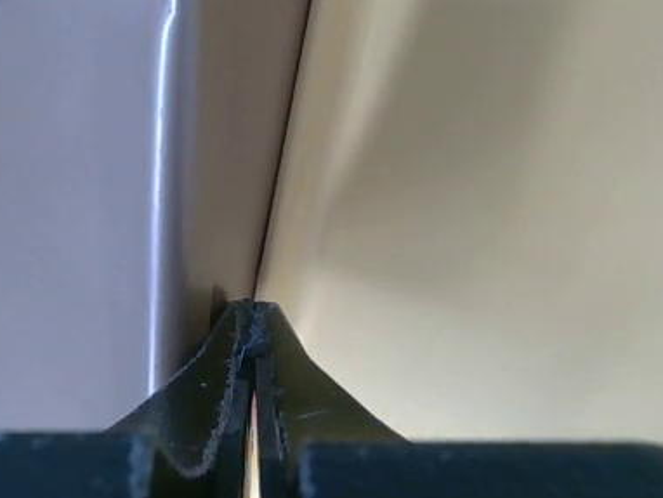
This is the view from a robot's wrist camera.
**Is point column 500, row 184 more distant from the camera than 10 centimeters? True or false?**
true

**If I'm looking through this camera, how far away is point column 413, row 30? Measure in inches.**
5.5 inches

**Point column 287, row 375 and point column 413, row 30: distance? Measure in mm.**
78 millimeters

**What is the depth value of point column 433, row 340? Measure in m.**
0.165 meters

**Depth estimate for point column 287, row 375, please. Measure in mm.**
99 millimeters

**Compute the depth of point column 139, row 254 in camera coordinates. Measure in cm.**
15.8 centimeters

